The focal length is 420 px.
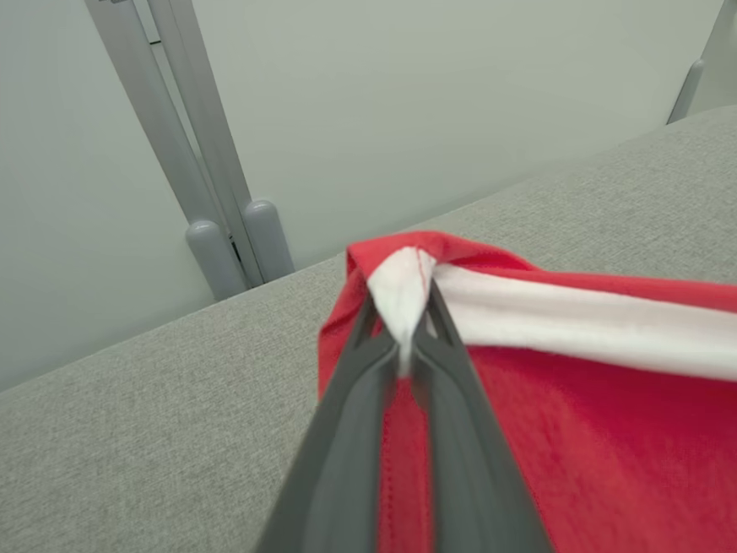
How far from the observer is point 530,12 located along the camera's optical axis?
19.93 inches

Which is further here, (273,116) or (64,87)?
(273,116)

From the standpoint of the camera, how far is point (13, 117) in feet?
1.139

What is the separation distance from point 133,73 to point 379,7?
25.0cm

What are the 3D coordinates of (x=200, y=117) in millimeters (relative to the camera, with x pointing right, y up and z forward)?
(-169, 161, 418)

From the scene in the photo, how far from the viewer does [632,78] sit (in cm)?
67.0

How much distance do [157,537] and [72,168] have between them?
14.69 inches

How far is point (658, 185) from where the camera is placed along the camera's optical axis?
294 millimetres

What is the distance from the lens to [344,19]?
16.36 inches

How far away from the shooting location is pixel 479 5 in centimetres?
47.2

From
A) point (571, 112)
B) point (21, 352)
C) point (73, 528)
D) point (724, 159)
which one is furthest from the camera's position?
point (571, 112)

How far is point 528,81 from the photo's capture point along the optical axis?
57.6 centimetres

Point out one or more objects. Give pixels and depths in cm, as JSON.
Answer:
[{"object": "pale wall", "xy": [20, 143], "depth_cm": 36.2}]

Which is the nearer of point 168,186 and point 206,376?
point 206,376

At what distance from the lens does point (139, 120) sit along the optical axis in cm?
39.4

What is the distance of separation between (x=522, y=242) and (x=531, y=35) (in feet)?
1.393

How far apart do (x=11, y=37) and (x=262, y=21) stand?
0.657 feet

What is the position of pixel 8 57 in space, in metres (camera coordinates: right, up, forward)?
(-0.285, 0.173, 0.321)
